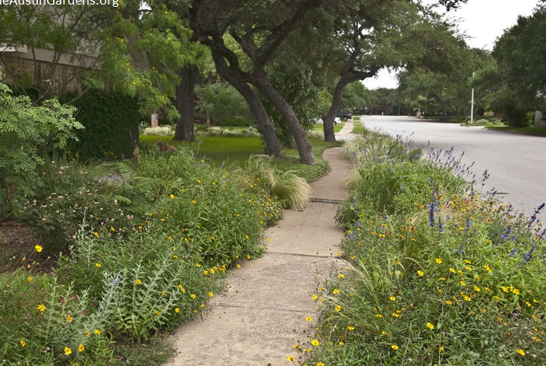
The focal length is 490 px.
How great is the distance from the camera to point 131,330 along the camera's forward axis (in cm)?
357

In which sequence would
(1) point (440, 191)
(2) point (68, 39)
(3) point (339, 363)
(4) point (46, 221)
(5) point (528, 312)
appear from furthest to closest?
(2) point (68, 39) → (1) point (440, 191) → (4) point (46, 221) → (5) point (528, 312) → (3) point (339, 363)

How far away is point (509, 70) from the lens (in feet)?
106

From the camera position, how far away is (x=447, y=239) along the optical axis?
3.86 m

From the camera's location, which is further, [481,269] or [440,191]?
[440,191]

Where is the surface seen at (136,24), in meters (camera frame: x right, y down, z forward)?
(-2.94, -3.42, 10.56)

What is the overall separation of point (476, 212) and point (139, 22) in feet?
26.9

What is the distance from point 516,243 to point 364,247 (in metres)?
1.38

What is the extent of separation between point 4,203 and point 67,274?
1843mm

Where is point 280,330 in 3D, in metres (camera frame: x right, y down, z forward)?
(0.06, 1.16, 3.83)

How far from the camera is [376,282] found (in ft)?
12.2

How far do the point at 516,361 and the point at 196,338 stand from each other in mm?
2205

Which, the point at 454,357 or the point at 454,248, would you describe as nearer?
the point at 454,357

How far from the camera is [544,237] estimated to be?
5.21 meters

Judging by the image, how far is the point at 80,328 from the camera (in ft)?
10.7

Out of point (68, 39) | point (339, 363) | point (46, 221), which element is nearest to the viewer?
point (339, 363)

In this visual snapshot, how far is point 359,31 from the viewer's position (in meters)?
22.1

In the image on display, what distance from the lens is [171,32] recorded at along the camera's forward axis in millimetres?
11135

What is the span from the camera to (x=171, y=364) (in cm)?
333

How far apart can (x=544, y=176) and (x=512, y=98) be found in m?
33.6

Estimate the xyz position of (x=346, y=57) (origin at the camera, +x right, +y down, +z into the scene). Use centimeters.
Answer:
(343, -590, 2298)

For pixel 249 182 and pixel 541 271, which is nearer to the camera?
pixel 541 271

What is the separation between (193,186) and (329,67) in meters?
20.0
